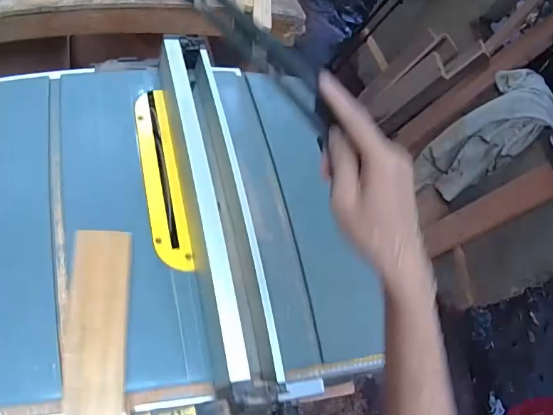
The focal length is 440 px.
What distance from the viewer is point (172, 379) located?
52.2cm

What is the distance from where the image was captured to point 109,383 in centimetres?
46.4

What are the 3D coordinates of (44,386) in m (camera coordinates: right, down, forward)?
(-0.286, 0.216, 0.456)

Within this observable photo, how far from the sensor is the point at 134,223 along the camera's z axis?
60.5 centimetres

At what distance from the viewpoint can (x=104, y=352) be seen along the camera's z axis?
47.9 centimetres

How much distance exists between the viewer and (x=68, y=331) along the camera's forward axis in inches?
18.99

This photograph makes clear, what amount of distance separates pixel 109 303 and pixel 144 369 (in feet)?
0.318

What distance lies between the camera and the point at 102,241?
1.808ft

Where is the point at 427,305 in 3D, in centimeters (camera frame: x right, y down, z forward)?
(12.2, 7.0, 33.0)

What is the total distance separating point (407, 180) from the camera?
0.339 metres

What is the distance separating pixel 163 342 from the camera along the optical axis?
1.767 ft

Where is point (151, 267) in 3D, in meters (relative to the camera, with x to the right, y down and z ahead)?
(-0.172, 0.082, 0.586)

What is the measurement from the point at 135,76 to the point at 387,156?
57.1cm

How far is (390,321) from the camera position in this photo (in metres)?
0.342
